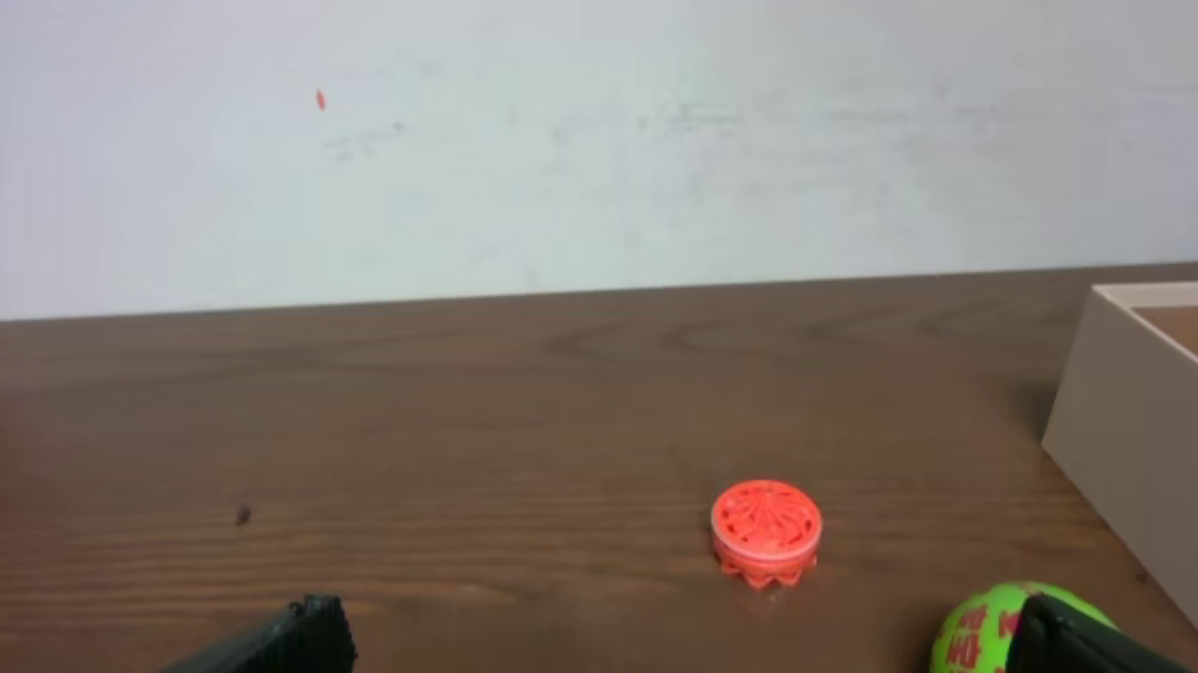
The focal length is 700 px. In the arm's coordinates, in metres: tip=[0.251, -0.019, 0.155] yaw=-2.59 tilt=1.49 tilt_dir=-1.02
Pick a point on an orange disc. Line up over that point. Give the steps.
Orange disc: at (764, 515)
Spot straight below the gripper: below the picture
Gap right in the picture ≈ 0.045 m
Gap up in the picture ≈ 0.191 m
Picture right, in the arm's axes = (cos(yaw), sin(yaw)) = (cos(-2.59), sin(-2.59)) = (-0.852, -0.524)
Picture up, in the arm's axes = (-sin(yaw), cos(yaw)) = (0.524, -0.852)
Move = gap right × picture right + gap up × picture up = 0.045 × (-0.852, -0.524) + 0.191 × (0.524, -0.852) = (0.062, -0.186) m
New position = tip + move = (0.251, -0.019) + (0.062, -0.186) = (0.313, -0.205) m
Length of the move = √(0.062² + (-0.186)²) = 0.196 m
Lined up already (within 0.02 m)? 0.196 ≥ 0.02, so no
